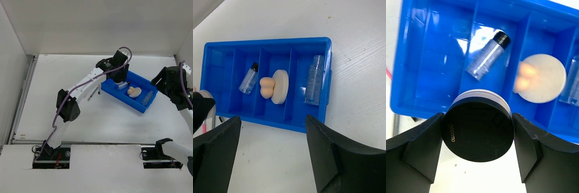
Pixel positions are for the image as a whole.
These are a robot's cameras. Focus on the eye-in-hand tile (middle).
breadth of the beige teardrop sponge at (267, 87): 3.3 centimetres.
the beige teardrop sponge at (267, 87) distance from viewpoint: 40.4 centimetres.
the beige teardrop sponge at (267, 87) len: 5.5 centimetres.
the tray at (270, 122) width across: 19.9 centimetres.
